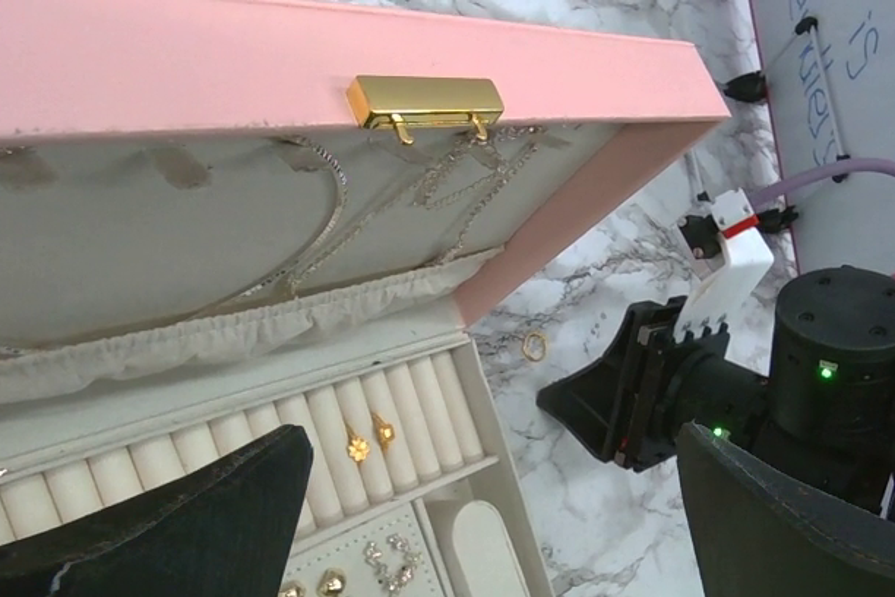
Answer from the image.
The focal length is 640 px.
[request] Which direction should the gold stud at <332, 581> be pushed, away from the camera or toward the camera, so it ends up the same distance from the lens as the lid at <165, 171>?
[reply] toward the camera
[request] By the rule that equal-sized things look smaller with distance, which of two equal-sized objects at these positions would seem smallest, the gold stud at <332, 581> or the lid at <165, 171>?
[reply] the gold stud
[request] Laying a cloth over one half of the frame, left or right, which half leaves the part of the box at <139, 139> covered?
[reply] left
